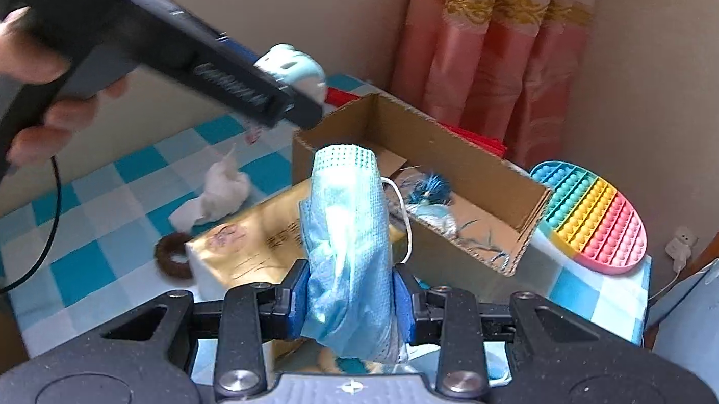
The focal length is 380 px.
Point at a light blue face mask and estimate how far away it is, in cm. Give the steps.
Location: (343, 218)
Edge pixels: (308, 261), (391, 250)
Size in pixels = sqrt((391 - 308)^2 + (261 - 250)^2) = 84 px
Physical size: about 2.9 cm
Depth = focal length * physical size / size in pixels = 380 * 2.9 / 84 = 13.1 cm
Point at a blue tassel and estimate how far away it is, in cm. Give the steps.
Location: (431, 190)
Edge pixels: (414, 188), (450, 188)
Size in pixels = 450 - 414 = 36 px
Physical size: about 4.0 cm
Depth = focal length * physical size / size in pixels = 380 * 4.0 / 36 = 42.2 cm
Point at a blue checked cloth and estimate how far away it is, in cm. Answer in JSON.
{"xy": [100, 271], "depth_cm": 27.0}
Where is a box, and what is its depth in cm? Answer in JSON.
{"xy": [491, 193], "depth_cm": 38.3}
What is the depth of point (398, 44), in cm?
71.5
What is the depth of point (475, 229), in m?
0.38
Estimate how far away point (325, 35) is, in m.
0.55
